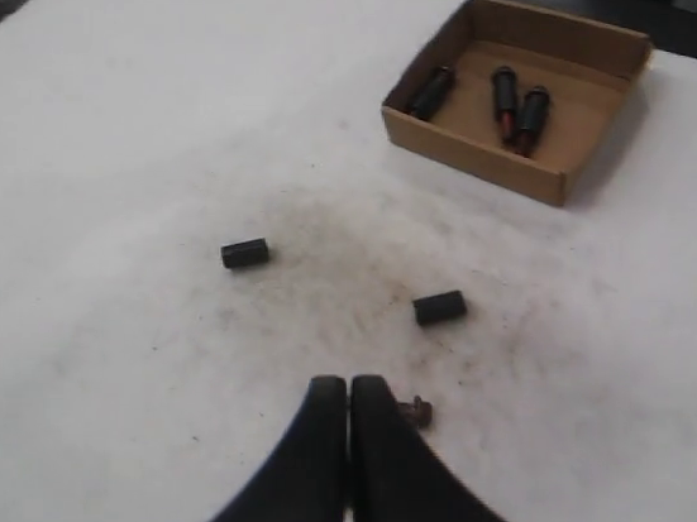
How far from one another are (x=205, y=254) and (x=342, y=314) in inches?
5.01

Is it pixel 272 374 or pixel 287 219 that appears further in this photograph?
pixel 287 219

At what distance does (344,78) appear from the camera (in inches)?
22.02

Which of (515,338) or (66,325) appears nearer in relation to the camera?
(515,338)

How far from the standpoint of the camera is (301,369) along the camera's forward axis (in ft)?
1.378

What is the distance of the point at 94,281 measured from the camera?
1.625ft

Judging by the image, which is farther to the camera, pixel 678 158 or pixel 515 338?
pixel 678 158

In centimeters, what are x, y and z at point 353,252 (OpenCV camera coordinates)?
(0.4, -0.7, 46.1)

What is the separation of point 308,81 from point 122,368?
297 millimetres

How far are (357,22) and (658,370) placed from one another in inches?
16.17

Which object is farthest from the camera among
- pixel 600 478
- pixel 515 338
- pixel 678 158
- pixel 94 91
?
pixel 94 91

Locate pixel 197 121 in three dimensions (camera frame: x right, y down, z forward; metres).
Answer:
(-0.138, -0.128, 0.569)

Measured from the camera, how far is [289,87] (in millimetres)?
568

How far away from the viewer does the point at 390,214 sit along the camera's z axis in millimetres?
472

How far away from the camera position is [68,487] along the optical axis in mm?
411

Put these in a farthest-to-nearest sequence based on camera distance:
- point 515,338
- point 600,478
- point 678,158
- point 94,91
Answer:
point 94,91, point 678,158, point 515,338, point 600,478

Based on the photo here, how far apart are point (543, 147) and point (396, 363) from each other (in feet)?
0.668

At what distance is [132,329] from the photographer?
1.524ft

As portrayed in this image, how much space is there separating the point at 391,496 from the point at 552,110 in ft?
1.524

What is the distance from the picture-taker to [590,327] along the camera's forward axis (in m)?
0.394

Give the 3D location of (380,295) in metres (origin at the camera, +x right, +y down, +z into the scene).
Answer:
(0.022, 0.024, 0.438)

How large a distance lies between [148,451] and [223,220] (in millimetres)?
184

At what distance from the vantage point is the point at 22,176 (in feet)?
1.891
